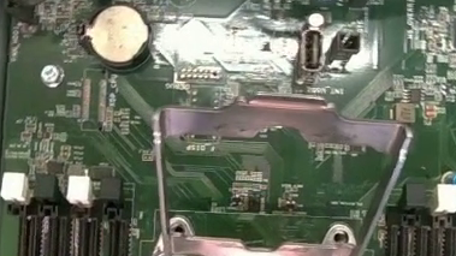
The breadth of the round coin cell battery is about 0.02 metres.
Measured from the camera, the round coin cell battery is 0.16 metres away.
